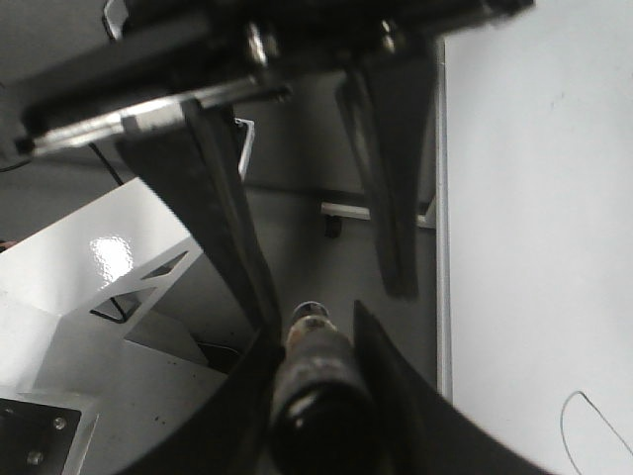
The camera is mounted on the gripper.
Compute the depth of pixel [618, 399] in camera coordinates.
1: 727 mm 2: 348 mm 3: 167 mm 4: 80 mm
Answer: 2: 348 mm
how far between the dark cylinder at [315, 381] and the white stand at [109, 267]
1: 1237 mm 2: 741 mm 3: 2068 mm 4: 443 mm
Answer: 4: 443 mm
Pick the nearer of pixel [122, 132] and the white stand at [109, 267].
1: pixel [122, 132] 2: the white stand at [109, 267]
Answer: 1: pixel [122, 132]
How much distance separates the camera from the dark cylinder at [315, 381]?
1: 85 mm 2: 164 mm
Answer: 1: 85 mm
